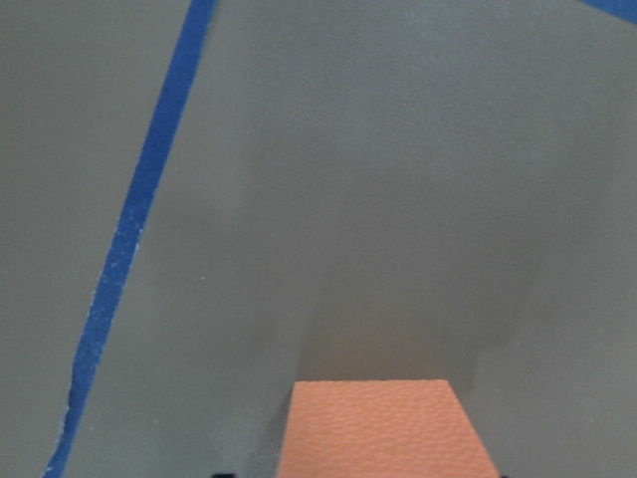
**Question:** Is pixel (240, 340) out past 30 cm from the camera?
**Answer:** No

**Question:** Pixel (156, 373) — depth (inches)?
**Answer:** The depth is 7.3 in.

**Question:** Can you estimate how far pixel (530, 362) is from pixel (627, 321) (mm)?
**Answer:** I get 40 mm.

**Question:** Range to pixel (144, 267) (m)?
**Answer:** 0.178 m, roughly.

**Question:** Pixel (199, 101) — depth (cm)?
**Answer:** Approximately 16.8 cm.

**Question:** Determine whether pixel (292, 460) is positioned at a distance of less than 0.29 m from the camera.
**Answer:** Yes

